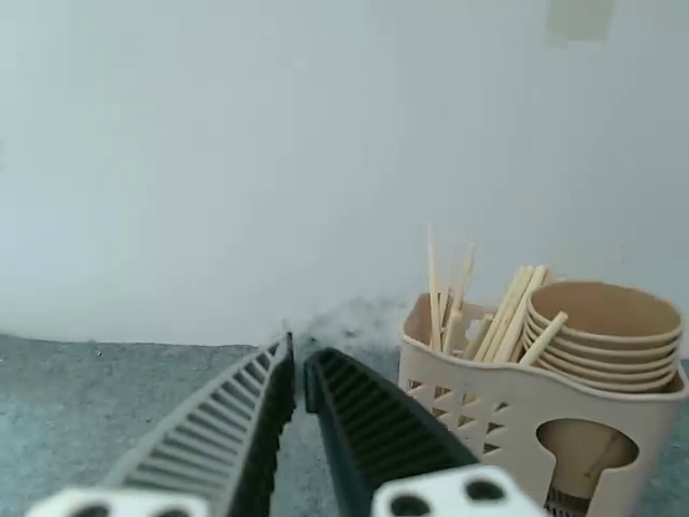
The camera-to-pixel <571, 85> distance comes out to 0.42 metres.
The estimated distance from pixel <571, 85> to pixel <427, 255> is 0.20 metres.
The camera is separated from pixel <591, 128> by 0.43 metres.
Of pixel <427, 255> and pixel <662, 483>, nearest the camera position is pixel <662, 483>.
